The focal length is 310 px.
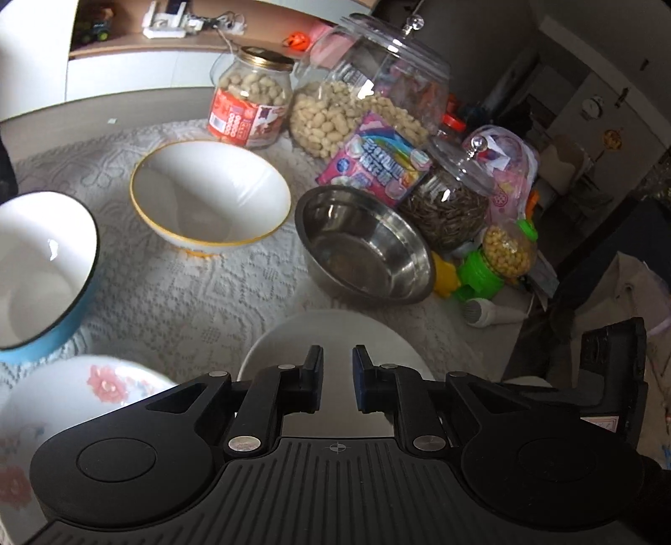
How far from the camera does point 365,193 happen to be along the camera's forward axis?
39.1 cm

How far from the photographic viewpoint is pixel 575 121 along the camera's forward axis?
3426 millimetres

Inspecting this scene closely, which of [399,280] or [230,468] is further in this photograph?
[399,280]

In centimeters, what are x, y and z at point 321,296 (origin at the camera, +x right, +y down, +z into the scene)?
(-1.6, 2.1, 33.0)

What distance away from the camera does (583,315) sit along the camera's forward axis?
1.087m

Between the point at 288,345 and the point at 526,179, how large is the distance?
441 millimetres

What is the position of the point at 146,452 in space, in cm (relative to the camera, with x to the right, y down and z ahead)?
(-4.0, 3.7, 5.0)

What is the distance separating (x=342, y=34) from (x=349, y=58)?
0.047 m

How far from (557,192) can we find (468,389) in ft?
11.197

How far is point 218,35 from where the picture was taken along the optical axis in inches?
52.64

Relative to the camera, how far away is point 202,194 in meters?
0.314

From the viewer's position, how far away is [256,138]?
432mm

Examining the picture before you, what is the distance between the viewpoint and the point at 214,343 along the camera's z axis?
247 mm

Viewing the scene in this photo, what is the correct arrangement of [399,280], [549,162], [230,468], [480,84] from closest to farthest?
[230,468], [399,280], [549,162], [480,84]

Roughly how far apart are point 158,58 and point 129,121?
0.420m

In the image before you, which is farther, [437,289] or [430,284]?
[437,289]

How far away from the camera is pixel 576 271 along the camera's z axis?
49.93 inches

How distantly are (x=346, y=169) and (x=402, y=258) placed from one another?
0.511ft

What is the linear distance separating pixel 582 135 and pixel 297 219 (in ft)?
17.655

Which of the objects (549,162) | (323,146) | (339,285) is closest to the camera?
(339,285)

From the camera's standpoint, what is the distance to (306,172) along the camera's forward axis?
0.459 metres

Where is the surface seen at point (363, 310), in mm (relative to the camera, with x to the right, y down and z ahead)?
(29, 37, 342)

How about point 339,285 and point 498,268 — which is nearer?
point 339,285
